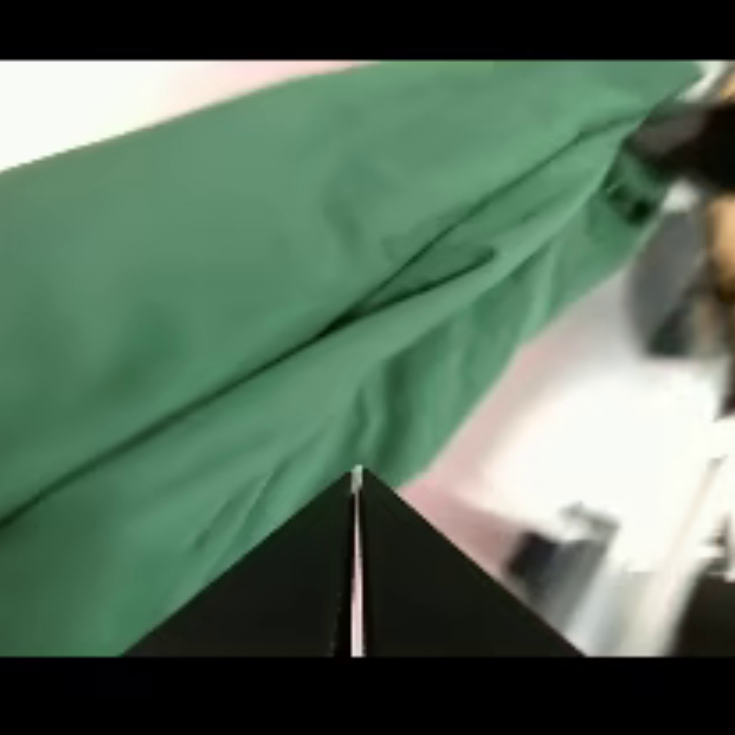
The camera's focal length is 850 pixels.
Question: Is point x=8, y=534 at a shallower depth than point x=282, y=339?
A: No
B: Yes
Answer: B

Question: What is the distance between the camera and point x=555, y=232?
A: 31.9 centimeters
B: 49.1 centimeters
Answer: B

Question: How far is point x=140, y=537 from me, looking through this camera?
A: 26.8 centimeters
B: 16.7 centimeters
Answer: A

